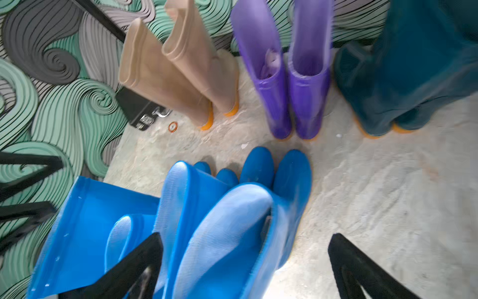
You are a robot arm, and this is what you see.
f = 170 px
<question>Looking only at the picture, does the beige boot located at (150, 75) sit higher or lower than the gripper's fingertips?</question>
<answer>In the picture, the beige boot located at (150, 75) appears higher than the gripper's fingertips.</answer>
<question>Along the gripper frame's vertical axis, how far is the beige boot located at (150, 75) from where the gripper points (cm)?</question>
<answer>The up/down move of the end effector in its own frame that lines it up with the beige boot located at (150, 75) is 5.8 cm up.</answer>
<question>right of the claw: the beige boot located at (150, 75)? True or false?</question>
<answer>False</answer>
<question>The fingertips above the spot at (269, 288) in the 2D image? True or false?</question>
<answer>True.</answer>
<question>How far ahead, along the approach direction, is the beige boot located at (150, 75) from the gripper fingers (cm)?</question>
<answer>The beige boot located at (150, 75) is 31.2 cm ahead.</answer>
